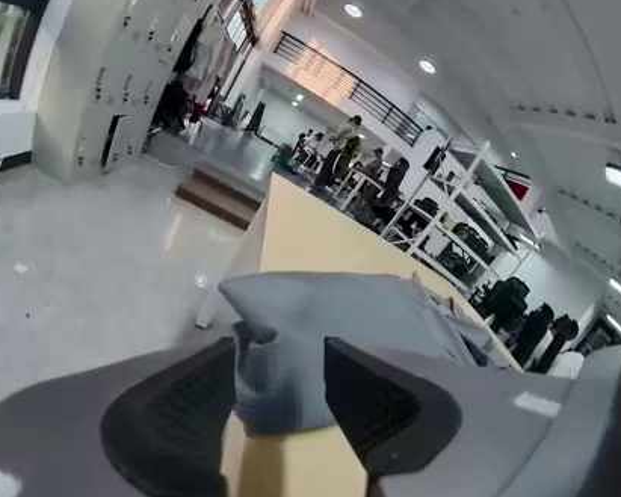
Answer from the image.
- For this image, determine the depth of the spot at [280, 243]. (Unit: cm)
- 31.6 centimetres.
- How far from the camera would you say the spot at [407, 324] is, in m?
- 0.322 metres.
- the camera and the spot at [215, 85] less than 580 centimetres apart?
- Yep.
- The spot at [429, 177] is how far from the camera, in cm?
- 262.9 centimetres.
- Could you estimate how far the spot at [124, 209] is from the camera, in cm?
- 116.8 centimetres.
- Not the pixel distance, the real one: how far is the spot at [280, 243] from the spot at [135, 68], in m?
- 1.721 metres.
